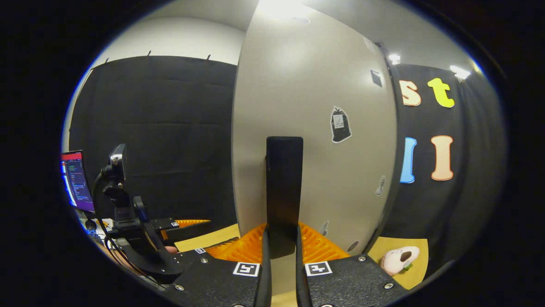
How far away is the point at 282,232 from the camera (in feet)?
0.410

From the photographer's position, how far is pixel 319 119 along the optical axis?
0.160m

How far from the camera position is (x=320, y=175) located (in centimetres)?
16.8

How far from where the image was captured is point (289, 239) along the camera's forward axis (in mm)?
126

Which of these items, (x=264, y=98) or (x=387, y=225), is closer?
(x=264, y=98)

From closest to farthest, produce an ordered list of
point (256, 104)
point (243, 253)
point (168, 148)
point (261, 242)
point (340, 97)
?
point (243, 253) → point (261, 242) → point (256, 104) → point (340, 97) → point (168, 148)

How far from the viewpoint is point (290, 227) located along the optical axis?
4.92 inches

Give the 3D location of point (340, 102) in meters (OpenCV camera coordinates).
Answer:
(0.087, -0.076, 0.168)

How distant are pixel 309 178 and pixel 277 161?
0.063m

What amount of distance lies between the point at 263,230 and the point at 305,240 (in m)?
0.043

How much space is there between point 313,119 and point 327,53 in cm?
12.6

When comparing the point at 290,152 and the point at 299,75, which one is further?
the point at 299,75

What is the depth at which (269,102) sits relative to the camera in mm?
139

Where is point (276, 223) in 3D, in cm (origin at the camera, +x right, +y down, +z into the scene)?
(0.3, 7.3, 12.4)

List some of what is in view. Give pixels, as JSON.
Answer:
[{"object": "plush toy", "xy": [399, 260]}, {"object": "lit monitor", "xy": [75, 182]}]

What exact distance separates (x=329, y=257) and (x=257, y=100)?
162mm

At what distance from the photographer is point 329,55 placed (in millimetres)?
157

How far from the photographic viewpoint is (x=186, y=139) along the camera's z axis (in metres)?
0.566
